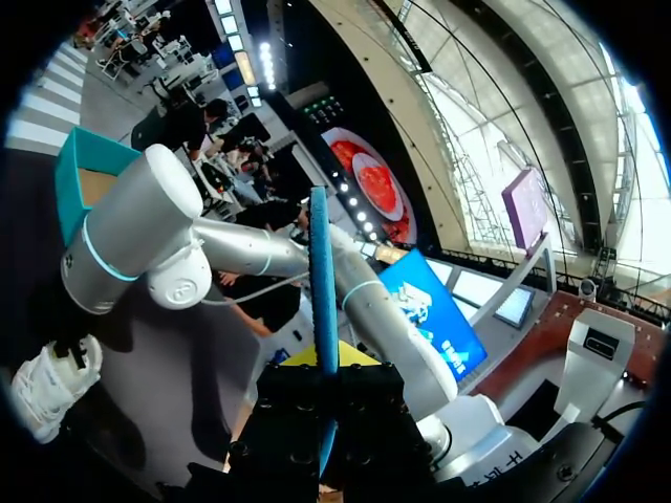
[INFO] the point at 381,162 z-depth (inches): 216.8
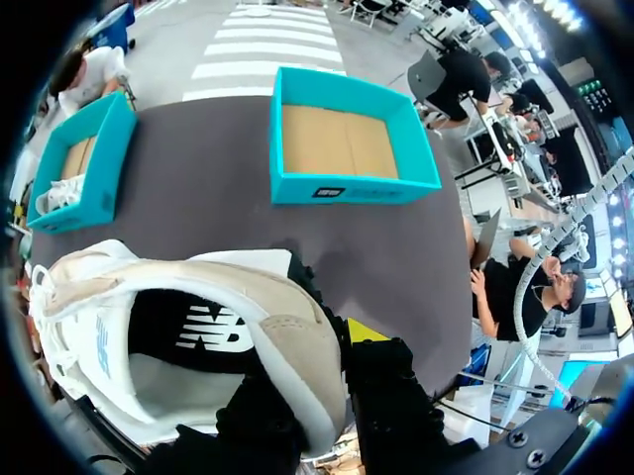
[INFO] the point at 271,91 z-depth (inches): 51.0
